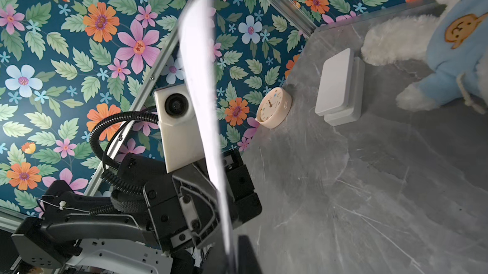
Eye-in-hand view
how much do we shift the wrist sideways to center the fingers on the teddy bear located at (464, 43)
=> right: 27.1 centimetres
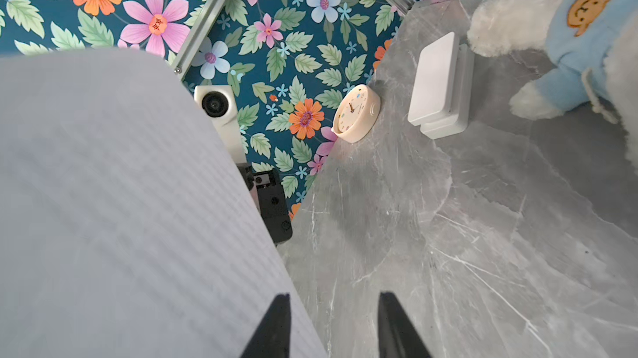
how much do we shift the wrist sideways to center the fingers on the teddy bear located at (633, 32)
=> right: 21.2 centimetres
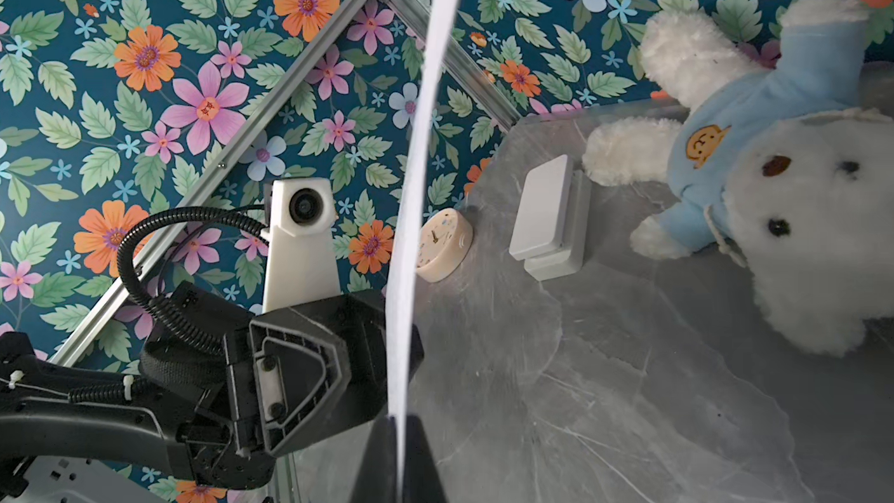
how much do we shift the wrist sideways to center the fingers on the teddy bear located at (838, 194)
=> right: 26.0 centimetres
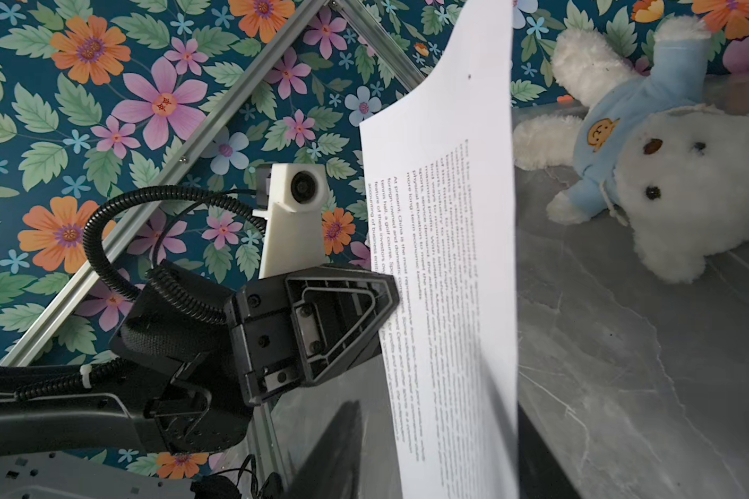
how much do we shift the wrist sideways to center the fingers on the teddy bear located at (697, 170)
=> right: 21.6 centimetres
